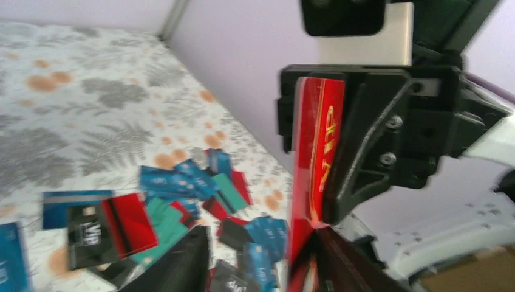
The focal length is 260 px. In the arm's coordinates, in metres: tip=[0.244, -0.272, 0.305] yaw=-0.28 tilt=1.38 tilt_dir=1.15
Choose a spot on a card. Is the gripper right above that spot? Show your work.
Card: at (316, 146)
Where the gripper would land: (263, 240)
Gap right in the picture ≈ -0.006 m (as if seen from straight overhead; perspective puts the point's pixel right of the landing spot)
Gap up in the picture ≈ 0.014 m
Picture right, in the arm's axes = (cos(yaw), sin(yaw)) = (cos(-0.28), sin(-0.28)) = (0.961, -0.276)
Picture up, in the arm's axes = (-sin(yaw), cos(yaw)) = (0.276, 0.961)
Move = gap right × picture right + gap up × picture up = -0.006 × (0.961, -0.276) + 0.014 × (0.276, 0.961) = (-0.002, 0.015) m
Goal = tip + move = (0.244, -0.272) + (-0.002, 0.015) = (0.242, -0.257) m
Distance to move = √((-0.002)² + 0.015²) = 0.015 m
Lined up (within 0.02 m)? 0.015 < 0.02, so yes
